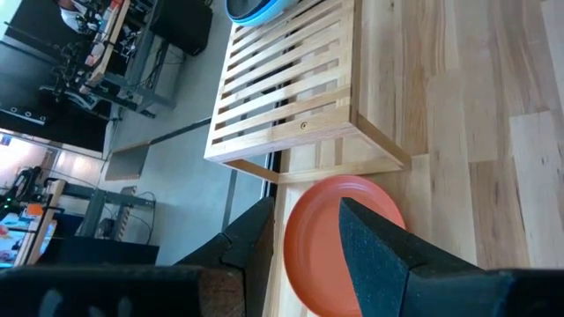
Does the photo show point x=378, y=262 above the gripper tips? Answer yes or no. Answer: No.
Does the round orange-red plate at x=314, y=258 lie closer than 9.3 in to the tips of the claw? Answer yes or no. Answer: No.
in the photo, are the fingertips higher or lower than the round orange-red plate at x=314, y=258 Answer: Higher.
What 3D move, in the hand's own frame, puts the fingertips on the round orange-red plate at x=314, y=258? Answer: 1.4 in to the right; 9.3 in down; 10.5 in forward.
